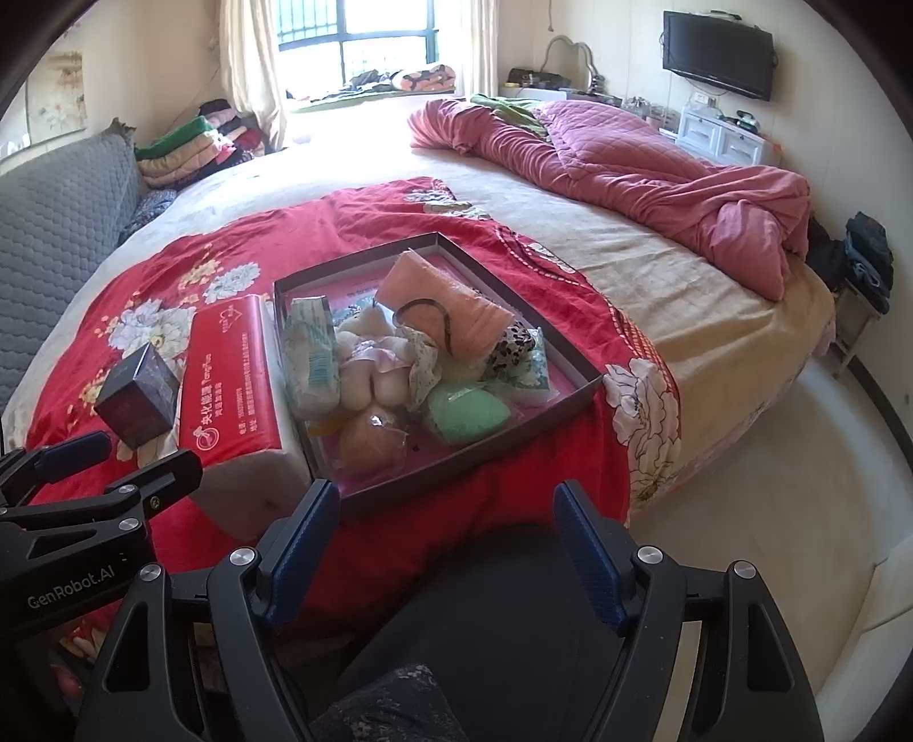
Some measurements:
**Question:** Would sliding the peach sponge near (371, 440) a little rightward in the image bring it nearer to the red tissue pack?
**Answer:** no

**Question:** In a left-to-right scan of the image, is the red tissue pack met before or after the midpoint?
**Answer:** before

